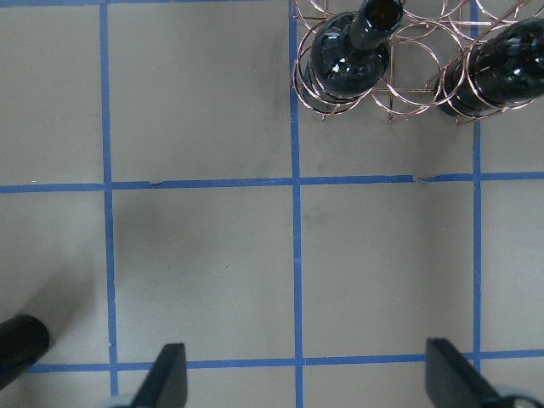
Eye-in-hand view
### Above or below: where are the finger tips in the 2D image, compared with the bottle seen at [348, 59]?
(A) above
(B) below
(B) below

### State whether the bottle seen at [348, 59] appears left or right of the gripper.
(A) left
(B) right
(B) right

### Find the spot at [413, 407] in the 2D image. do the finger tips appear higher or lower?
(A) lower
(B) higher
(B) higher

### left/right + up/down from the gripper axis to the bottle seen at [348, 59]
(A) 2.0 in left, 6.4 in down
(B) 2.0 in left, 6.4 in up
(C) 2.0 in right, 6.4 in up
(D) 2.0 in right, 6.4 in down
(C) 2.0 in right, 6.4 in up

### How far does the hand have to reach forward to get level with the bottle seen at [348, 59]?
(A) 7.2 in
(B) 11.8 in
(A) 7.2 in

